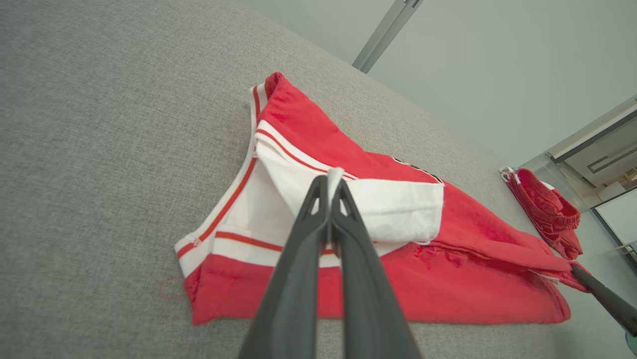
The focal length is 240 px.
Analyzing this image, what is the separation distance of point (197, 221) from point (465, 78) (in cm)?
90.4

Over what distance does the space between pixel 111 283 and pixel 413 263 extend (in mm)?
197

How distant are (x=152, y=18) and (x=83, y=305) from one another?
230 mm

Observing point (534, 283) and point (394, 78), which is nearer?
point (534, 283)

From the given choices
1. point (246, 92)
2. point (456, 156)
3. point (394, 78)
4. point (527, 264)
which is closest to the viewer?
point (246, 92)

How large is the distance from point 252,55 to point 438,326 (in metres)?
0.305

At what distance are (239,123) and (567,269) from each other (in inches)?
15.51

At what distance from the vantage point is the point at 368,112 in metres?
0.313

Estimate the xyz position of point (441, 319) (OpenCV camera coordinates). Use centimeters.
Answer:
(9.9, 12.0, 19.3)

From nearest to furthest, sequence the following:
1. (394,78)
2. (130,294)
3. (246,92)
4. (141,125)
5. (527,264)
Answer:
(130,294)
(141,125)
(246,92)
(527,264)
(394,78)

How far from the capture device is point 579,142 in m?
2.885

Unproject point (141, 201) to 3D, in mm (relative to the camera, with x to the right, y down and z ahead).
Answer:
(-96, 17, 129)

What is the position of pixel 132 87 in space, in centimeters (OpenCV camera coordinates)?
(-12.7, -5.7, 16.2)

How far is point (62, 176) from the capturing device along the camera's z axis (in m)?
0.116

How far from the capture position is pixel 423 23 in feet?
2.153

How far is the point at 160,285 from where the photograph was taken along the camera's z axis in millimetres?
117

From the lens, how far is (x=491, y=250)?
24.1 centimetres

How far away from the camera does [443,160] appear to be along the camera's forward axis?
35.1 cm

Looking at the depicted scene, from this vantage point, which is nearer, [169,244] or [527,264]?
[169,244]

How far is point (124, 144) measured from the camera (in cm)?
13.9

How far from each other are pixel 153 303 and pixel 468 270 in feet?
0.846

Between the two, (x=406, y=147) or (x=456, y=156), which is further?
(x=456, y=156)

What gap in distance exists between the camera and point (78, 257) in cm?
10.6
